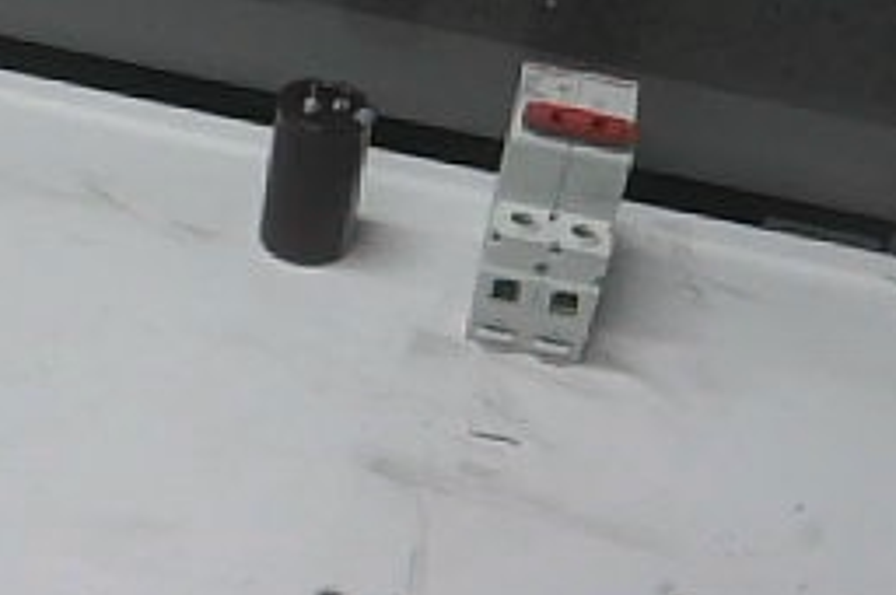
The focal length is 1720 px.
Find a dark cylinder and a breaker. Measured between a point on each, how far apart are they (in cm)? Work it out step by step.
Dark cylinder: at (323, 120), depth ≈ 51.4 cm
Breaker: at (572, 131), depth ≈ 48.5 cm
Difference across the image ≈ 7.0 cm
Depth difference = 51.4 − 48.5 = 2.9 cm
Total distance = √(difference across the image² + depth difference²) = √(7.0² + 2.9²) = 7.6 cm
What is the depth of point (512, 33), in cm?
55.7
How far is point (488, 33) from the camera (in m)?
0.56
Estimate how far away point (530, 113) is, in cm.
48.9
